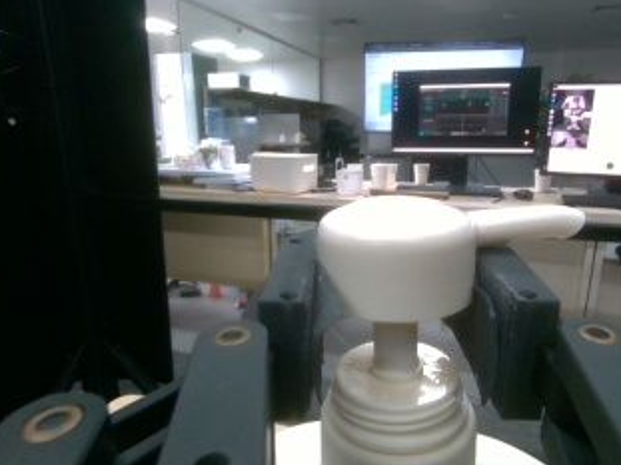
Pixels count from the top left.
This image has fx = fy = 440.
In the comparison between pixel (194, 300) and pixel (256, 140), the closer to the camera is pixel (194, 300).
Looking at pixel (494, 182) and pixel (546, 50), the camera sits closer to pixel (494, 182).
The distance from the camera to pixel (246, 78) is 4.9 metres.
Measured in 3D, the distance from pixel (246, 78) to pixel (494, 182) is 3.7 metres.
